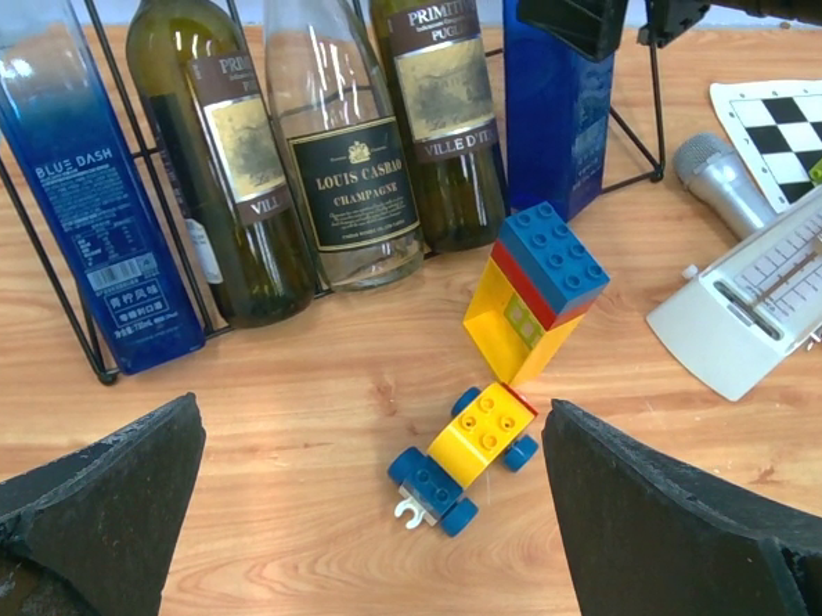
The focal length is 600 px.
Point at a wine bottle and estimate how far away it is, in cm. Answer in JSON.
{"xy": [324, 75], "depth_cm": 38.2}
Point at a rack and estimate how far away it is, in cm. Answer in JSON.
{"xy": [148, 155], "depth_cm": 38.4}
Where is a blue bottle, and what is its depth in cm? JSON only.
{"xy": [18, 38], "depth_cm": 31.8}
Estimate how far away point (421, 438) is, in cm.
43.0
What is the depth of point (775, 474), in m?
0.43
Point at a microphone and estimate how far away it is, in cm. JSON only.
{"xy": [710, 166], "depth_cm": 51.8}
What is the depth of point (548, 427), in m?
0.15
